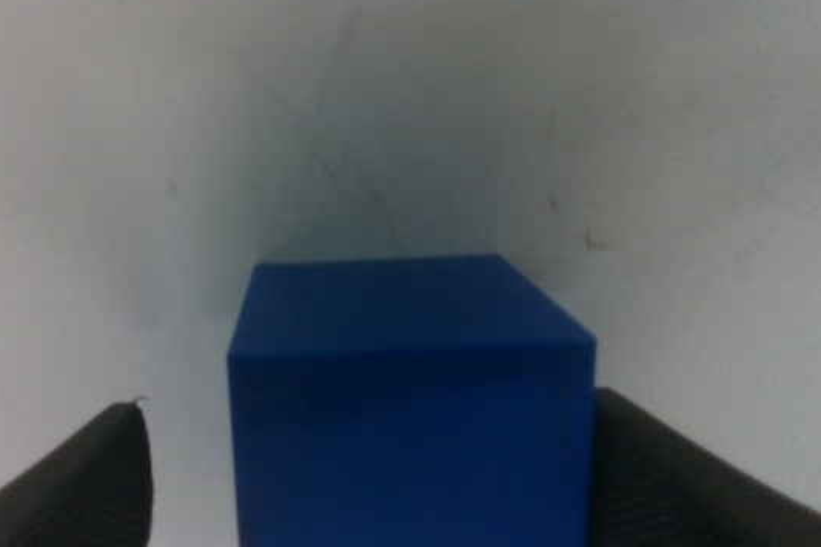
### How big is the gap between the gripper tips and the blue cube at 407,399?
2.5 centimetres.

